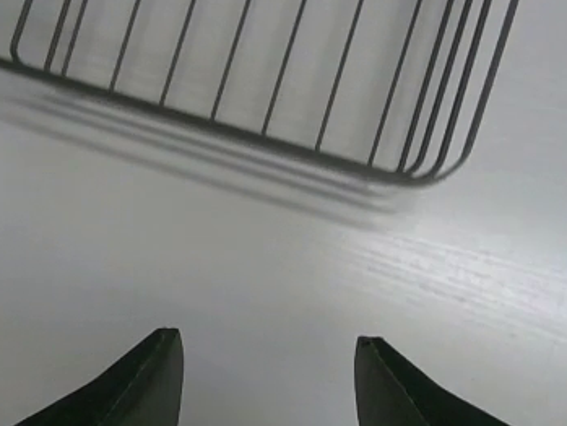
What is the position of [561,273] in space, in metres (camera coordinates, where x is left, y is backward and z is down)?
(-0.152, -0.348, 0.033)

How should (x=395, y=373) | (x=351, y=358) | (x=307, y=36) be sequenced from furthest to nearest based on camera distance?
(x=307, y=36)
(x=351, y=358)
(x=395, y=373)

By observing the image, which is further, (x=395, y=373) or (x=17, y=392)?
(x=17, y=392)

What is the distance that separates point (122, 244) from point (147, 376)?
271 millimetres

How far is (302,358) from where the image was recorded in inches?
13.94

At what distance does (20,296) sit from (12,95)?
0.404 feet

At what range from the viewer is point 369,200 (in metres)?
0.36

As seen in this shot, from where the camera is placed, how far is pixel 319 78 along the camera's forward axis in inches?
14.76

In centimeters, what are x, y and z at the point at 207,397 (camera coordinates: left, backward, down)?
(4.3, -35.6, 10.5)

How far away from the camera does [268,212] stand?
36.8 centimetres

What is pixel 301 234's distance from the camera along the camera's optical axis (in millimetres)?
364

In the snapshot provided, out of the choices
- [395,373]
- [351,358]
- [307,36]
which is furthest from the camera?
[307,36]

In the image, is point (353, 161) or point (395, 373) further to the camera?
point (353, 161)

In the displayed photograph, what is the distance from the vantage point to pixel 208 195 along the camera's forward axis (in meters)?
0.37

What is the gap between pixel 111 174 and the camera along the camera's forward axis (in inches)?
14.96

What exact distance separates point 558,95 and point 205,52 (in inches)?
7.95

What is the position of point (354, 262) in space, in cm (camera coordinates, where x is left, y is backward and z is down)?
(-4.0, -36.0, 2.8)

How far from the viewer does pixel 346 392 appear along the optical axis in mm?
350

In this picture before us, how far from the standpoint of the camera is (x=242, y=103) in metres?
0.38

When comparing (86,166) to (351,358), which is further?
(86,166)

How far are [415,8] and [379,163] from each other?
91mm

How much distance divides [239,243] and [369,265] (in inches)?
2.94
